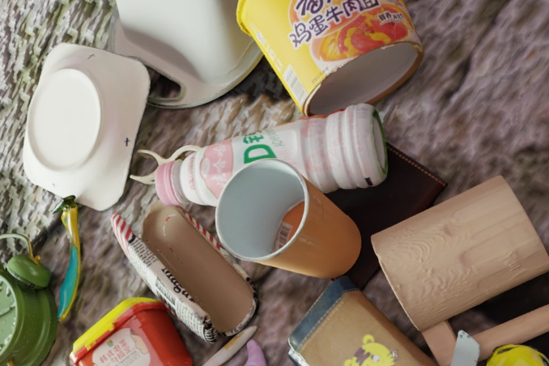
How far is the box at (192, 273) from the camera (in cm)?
68.1
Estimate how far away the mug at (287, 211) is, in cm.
59.0
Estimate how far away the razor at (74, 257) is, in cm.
78.2
